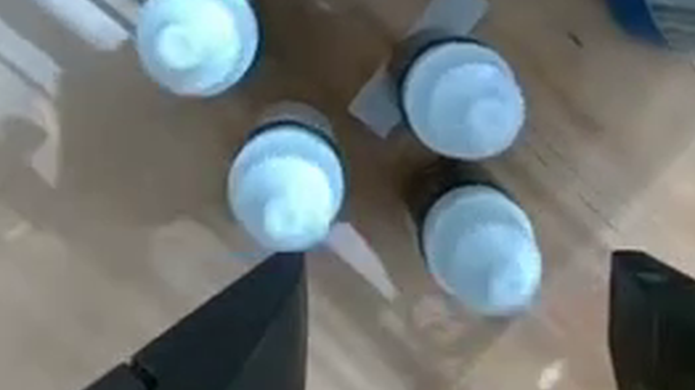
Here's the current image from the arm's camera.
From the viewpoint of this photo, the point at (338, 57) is 16.6 centimetres away.
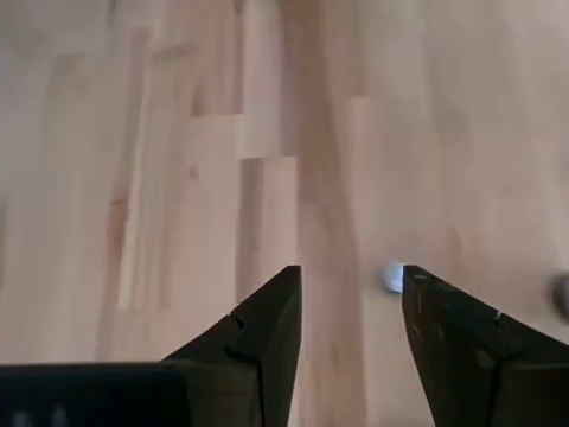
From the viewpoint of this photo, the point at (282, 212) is 28.6 centimetres away.
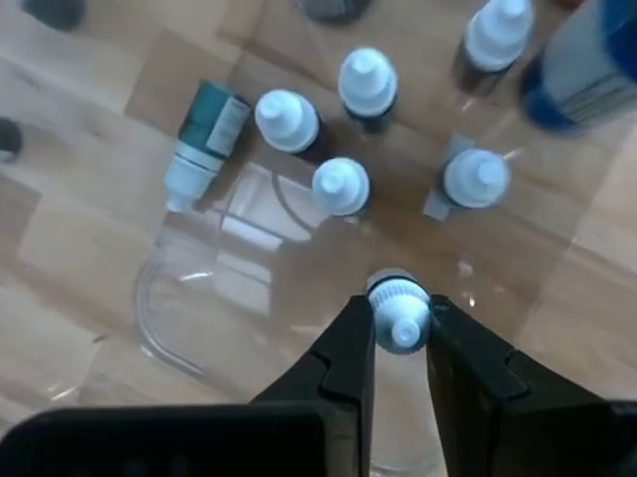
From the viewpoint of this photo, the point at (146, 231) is 18.4 centimetres away.
